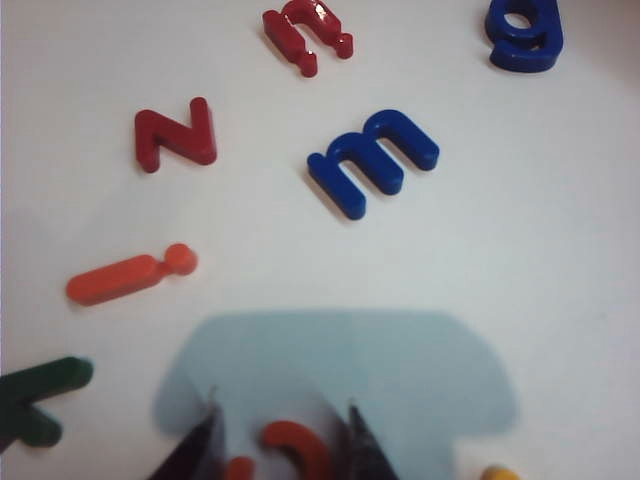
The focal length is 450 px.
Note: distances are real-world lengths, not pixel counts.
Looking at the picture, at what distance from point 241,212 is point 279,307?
30 millimetres

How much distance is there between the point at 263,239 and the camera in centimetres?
12.6

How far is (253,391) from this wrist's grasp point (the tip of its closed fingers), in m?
0.02

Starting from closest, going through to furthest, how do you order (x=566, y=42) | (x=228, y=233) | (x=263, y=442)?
(x=263, y=442)
(x=228, y=233)
(x=566, y=42)

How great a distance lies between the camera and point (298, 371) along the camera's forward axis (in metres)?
0.11

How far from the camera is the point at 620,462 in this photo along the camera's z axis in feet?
0.33

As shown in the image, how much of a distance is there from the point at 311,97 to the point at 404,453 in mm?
105

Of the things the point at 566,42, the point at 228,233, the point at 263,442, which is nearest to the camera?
the point at 263,442

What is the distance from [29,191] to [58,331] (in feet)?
0.15

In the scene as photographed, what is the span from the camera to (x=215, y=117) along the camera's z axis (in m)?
0.14

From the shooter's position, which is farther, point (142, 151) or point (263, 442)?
point (142, 151)

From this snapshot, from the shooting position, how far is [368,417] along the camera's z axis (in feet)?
0.35

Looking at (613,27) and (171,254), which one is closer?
(171,254)

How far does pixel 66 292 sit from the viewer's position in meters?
0.12

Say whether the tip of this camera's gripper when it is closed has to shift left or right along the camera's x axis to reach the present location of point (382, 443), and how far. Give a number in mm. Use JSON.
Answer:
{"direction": "right", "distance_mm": 22}

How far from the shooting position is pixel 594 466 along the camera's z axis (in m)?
0.10

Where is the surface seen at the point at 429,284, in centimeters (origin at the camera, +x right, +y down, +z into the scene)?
(2.7, 1.2, 11.8)

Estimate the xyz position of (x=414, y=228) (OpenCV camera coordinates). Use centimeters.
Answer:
(2.4, -0.3, 12.5)

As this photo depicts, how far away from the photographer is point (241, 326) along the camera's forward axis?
0.12 metres

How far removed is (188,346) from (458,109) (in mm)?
104

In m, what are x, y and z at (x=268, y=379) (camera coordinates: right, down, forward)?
(-0.014, 0.034, 0.110)

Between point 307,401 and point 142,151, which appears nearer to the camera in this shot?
point 307,401

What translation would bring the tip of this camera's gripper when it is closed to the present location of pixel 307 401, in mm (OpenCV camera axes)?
(5, 1, 12)

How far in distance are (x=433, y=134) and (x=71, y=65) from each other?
0.12 m

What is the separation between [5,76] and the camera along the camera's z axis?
0.511ft

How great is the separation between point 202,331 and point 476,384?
68 mm
